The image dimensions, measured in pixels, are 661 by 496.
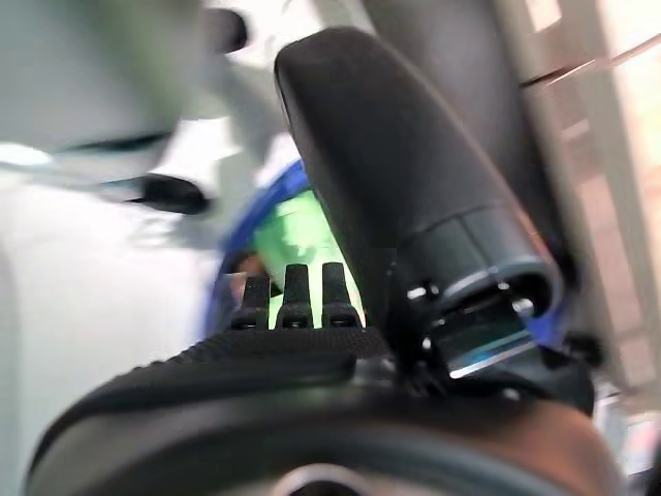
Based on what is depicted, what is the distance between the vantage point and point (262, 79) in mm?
614

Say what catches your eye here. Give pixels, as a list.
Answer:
- green vegetable (300,234)

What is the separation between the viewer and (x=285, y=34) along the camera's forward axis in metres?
0.617
